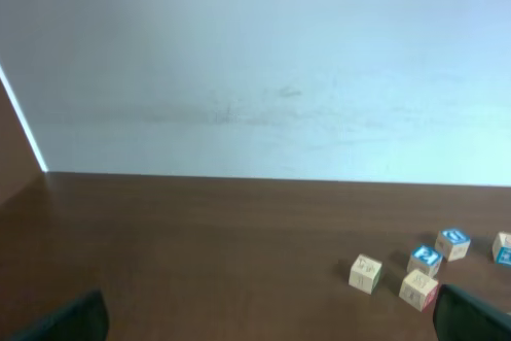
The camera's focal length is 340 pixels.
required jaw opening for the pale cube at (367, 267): 1.3 inches
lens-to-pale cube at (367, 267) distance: 16.6 inches
